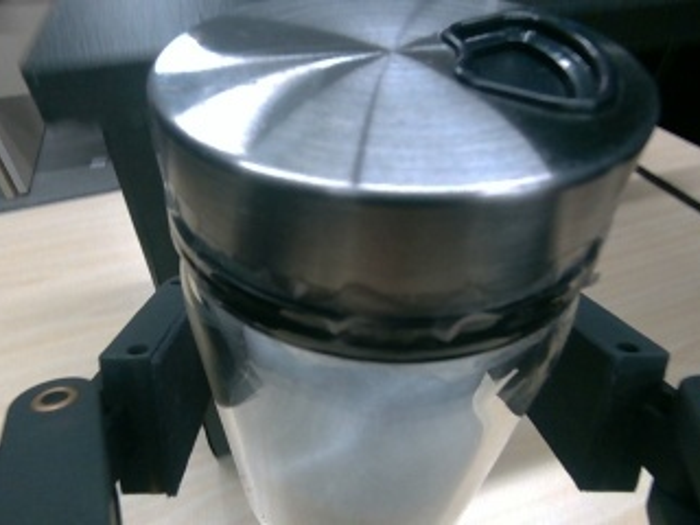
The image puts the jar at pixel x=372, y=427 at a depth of 2.7 in.
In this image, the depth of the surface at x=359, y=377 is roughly 2.4 in.
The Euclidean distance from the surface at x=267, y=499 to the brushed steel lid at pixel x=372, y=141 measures 2.8 in.
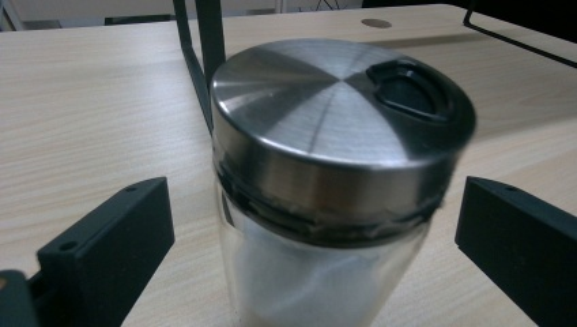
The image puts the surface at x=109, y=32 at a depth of 15.2 in.
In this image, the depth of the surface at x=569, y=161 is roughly 10.1 in.
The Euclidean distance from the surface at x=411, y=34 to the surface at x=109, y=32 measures 17.5 in.
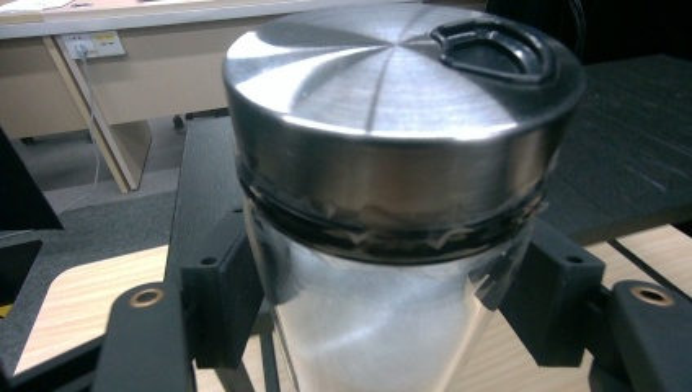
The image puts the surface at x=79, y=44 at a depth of 52.4 in.
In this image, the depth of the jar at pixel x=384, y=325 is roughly 2.6 in.
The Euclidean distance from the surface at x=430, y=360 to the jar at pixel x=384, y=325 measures 0.7 in.
